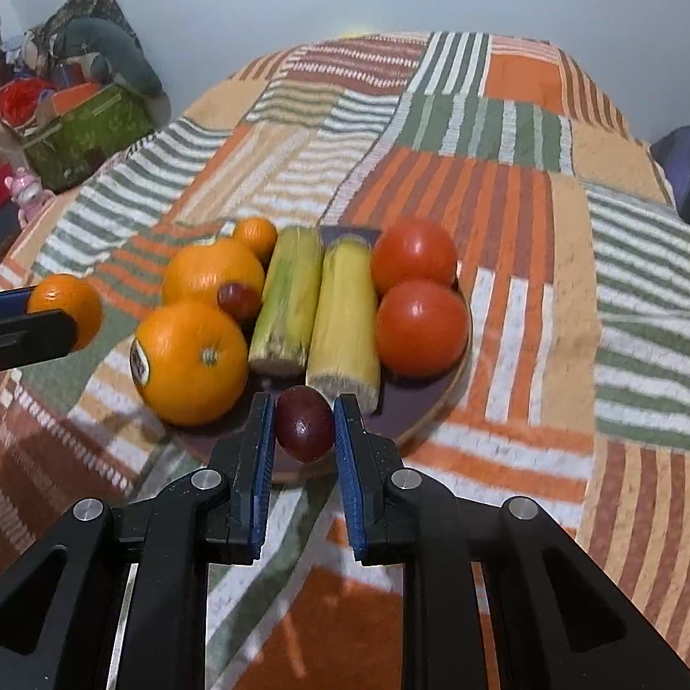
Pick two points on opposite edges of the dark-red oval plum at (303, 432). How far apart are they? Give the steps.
Real size ≈ 2.6 cm
Edge pixels: (299, 384), (307, 464)
Size in pixels = √((307 − 299)² + (464 − 384)²) = 80 px
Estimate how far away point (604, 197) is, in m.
0.256
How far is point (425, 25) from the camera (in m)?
0.955
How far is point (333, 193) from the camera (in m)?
0.335
